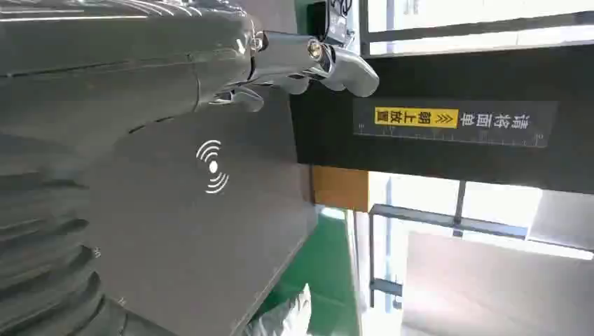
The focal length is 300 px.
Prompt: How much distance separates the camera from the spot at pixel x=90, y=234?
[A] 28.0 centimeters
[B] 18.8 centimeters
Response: B

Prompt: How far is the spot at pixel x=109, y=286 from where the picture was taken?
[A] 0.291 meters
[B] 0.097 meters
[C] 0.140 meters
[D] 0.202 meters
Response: D

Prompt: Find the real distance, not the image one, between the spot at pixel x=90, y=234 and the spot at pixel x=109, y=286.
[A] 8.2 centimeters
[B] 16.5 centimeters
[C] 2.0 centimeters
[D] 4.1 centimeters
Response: D

